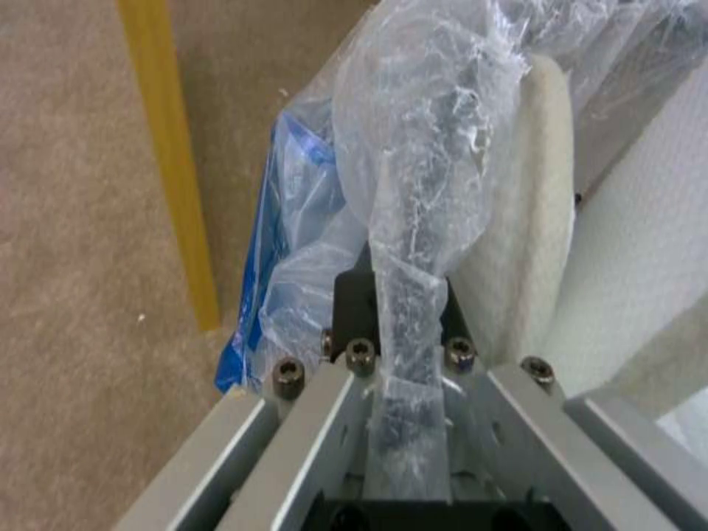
Question: Estimate the distance from the camera to point (285, 52). I need it in cm. Reply in plain English.
Answer: It's 64.3 centimetres away.

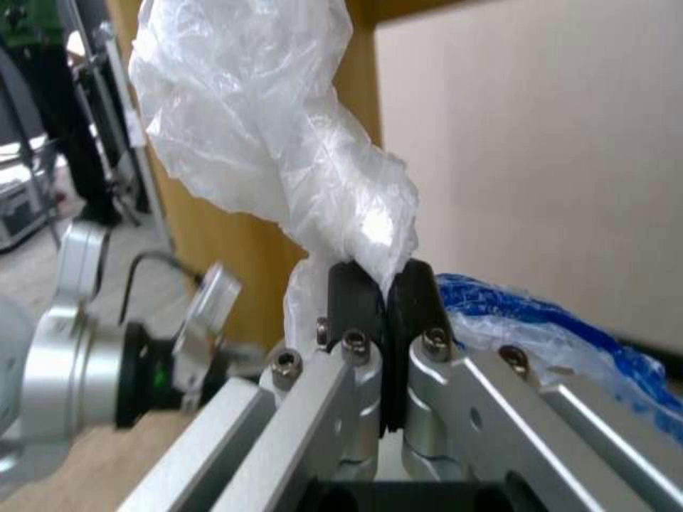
Question: Estimate the distance from the camera to the crumpled white plastic bag @ (285, 142). I need it in cm. Reply in plain English.
Answer: It's 12.2 centimetres away.

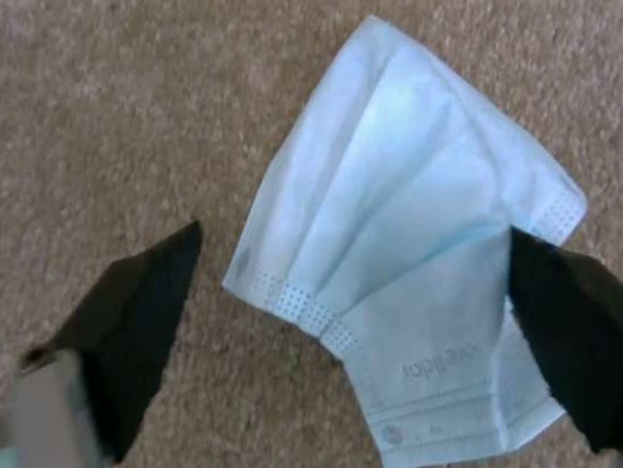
Question: Estimate the distance from the camera to point (582, 302). I need it in cm. Reply in plain English.
Answer: It's 8.5 centimetres away.

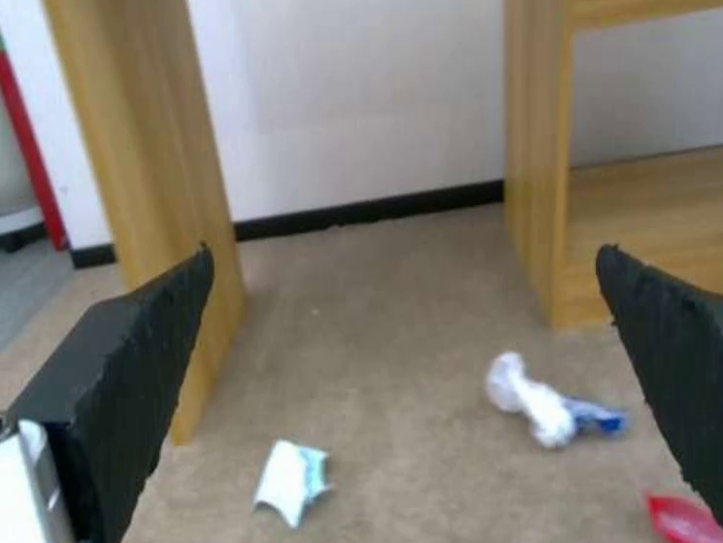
Question: Estimate the distance from the camera to the red wrapper @ (693, 529). I need it in cm. Reply in plain English.
Answer: It's 50.6 centimetres away.

